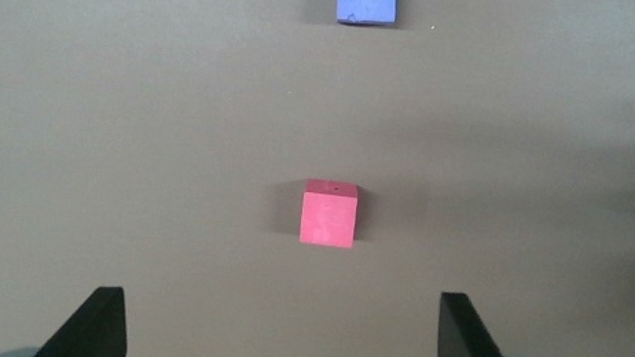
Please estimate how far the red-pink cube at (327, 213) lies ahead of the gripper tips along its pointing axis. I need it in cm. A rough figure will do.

43 centimeters

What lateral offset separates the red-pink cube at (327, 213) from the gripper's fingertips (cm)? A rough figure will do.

2 centimeters to the right

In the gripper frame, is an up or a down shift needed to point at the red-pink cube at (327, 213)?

down

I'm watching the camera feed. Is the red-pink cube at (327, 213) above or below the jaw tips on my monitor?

above

